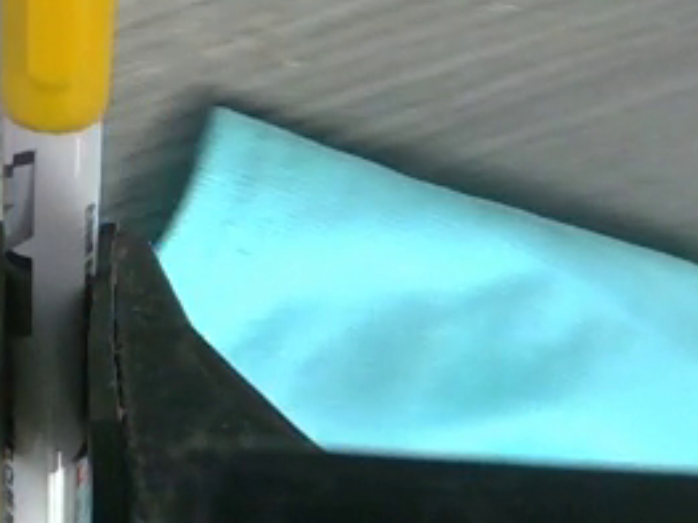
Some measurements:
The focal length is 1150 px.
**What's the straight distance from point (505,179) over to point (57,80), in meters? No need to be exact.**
0.12 m.

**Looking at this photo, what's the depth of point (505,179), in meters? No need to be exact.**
0.21 m.

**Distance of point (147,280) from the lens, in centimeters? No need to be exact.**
12 cm.

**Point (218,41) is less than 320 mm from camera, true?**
Yes.

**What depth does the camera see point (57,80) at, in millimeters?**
102 mm.

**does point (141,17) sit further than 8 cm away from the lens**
Yes.

